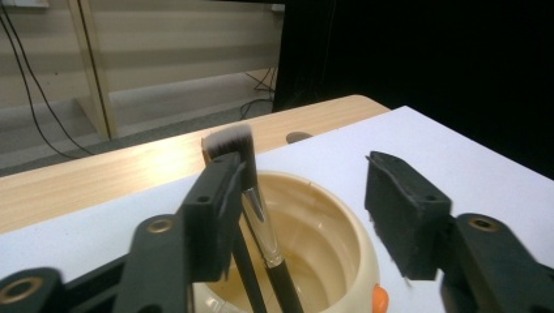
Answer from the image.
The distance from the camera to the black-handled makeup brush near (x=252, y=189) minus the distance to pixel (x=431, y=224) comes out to 5.5 cm.
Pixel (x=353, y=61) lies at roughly 126.9 cm from the camera.
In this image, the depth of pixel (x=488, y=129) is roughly 87.0 cm.
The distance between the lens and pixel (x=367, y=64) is 120.2 cm.
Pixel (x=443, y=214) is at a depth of 7.1 cm.
